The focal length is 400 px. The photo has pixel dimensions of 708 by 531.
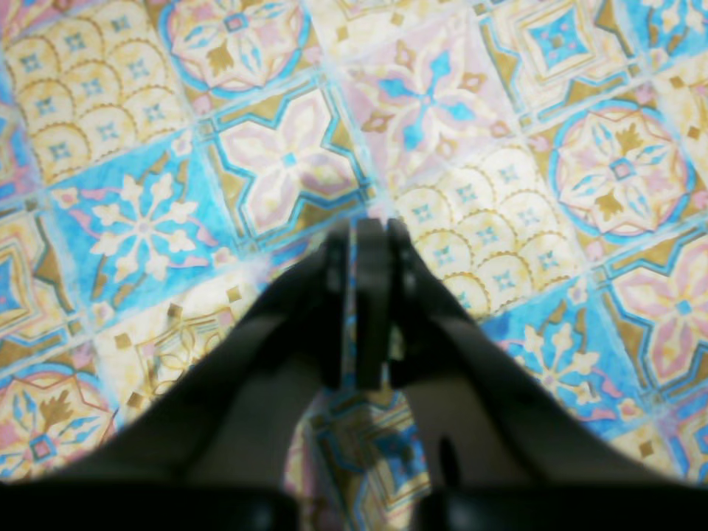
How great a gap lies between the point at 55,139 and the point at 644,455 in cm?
37.5

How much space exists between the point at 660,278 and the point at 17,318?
361 millimetres

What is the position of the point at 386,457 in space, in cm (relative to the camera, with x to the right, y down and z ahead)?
(1.8, 10.4, 21.5)

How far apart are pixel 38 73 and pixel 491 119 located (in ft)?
0.875

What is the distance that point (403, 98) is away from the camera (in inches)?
9.29

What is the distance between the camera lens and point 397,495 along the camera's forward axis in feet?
0.696

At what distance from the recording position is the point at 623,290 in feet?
0.727

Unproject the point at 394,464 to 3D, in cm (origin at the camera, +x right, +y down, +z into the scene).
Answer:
(2.2, 10.8, 21.4)

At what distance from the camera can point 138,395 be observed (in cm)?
21.9

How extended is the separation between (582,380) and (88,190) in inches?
11.69

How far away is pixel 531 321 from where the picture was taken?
22.1cm

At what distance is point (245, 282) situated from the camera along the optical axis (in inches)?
8.85

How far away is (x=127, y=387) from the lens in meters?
0.220

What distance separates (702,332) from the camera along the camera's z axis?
217 mm

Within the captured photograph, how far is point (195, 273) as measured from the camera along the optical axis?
22.7cm

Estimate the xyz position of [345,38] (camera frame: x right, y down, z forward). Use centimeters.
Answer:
(-0.5, -13.5, 23.9)

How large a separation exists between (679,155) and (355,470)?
26.2 cm

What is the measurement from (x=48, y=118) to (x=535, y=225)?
0.944 feet
